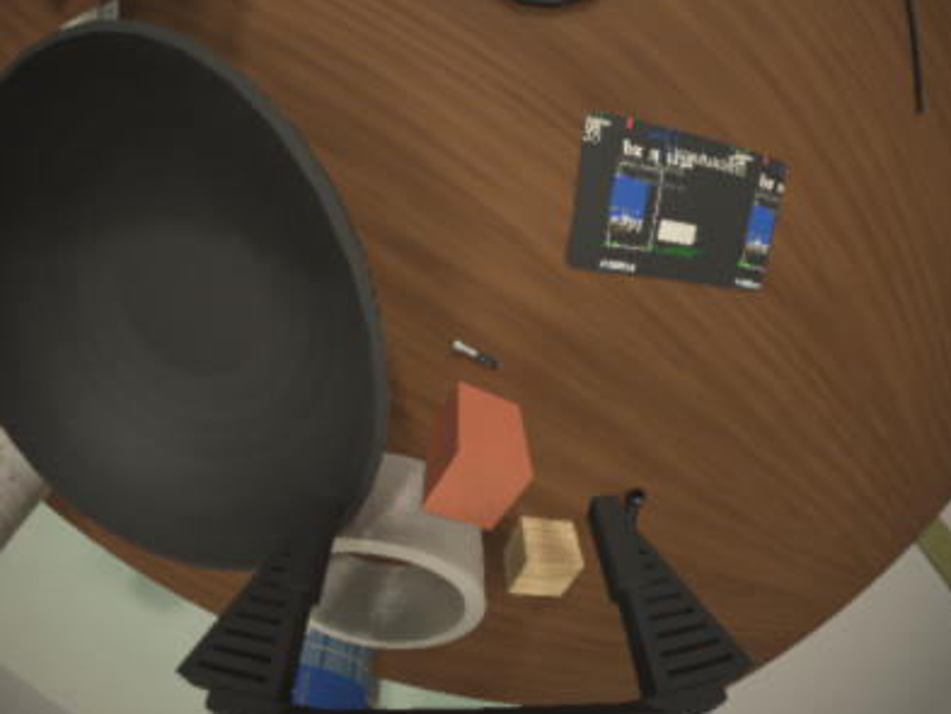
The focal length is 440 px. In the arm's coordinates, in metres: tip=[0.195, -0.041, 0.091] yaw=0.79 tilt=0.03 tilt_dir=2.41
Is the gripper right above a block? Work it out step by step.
Block: at (475, 458)
Where the gripper would land: (463, 460)
Error right in the image ≈ 0.004 m
Error up in the image ≈ 0.000 m
Image right, in the arm's axes = (cos(yaw), sin(yaw)) = (cos(0.79), sin(0.79)) = (0.704, 0.710)
Image up, in the arm's axes = (-sin(yaw), cos(yaw)) = (-0.710, 0.704)
Move = error right · image right + error up · image up = 0.004 · (0.704, 0.710) + 0.000 · (-0.710, 0.704) = (0.003, 0.003) m
New position = tip + move = (0.195, -0.041) + (0.003, 0.003) = (0.198, -0.038) m
Length of the move = √(0.003² + 0.003²) = 0.004 m
Lined up (within 0.02 m)? 0.004 < 0.02, so yes
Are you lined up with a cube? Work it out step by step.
Cube: at (540, 557)
Where the gripper would land: (463, 460)
Error right in the image ≈ 0.036 m
Error up in the image ≈ -0.076 m
Image right, in the arm's axes = (cos(yaw), sin(yaw)) = (cos(0.79), sin(0.79)) = (0.704, 0.710)
Image up, in the arm's axes = (-sin(yaw), cos(yaw)) = (-0.710, 0.704)
Move = error right · image right + error up · image up = 0.036 · (0.704, 0.710) + (-0.076) · (-0.710, 0.704) = (0.079, -0.028) m
New position = tip + move = (0.195, -0.041) + (0.079, -0.028) = (0.274, -0.069) m
Length of the move = √(0.079² + (-0.028)²) = 0.084 m
Lined up (within 0.02 m)? 0.084 ≥ 0.02, so no
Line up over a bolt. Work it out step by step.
Bolt: at (475, 354)
Where the gripper would land: (463, 460)
Error right in the image ≈ 0.005 m
Error up in the image ≈ 0.016 m
Image right, in the arm's axes = (cos(yaw), sin(yaw)) = (cos(0.79), sin(0.79)) = (0.704, 0.710)
Image up, in the arm's axes = (-sin(yaw), cos(yaw)) = (-0.710, 0.704)
Move = error right · image right + error up · image up = 0.005 · (0.704, 0.710) + 0.016 · (-0.710, 0.704) = (-0.008, 0.015) m
New position = tip + move = (0.195, -0.041) + (-0.008, 0.015) = (0.187, -0.026) m
Length of the move = √((-0.008)² + 0.015²) = 0.017 m
Already lined up (within 0.02 m)? 0.017 < 0.02, so yes
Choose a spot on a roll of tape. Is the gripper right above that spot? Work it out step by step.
Roll of tape: at (402, 591)
Where the gripper would land: (463, 460)
Error right in the image ≈ -0.030 m
Error up in the image ≈ -0.117 m
Image right, in the arm's axes = (cos(yaw), sin(yaw)) = (cos(0.79), sin(0.79)) = (0.704, 0.710)
Image up, in the arm's axes = (-sin(yaw), cos(yaw)) = (-0.710, 0.704)
Move = error right · image right + error up · image up = -0.030 · (0.704, 0.710) + (-0.117) · (-0.710, 0.704) = (0.062, -0.104) m
New position = tip + move = (0.195, -0.041) + (0.062, -0.104) = (0.257, -0.145) m
Length of the move = √(0.062² + (-0.104)²) = 0.121 m
Lined up (within 0.02 m)? 0.121 ≥ 0.02, so no
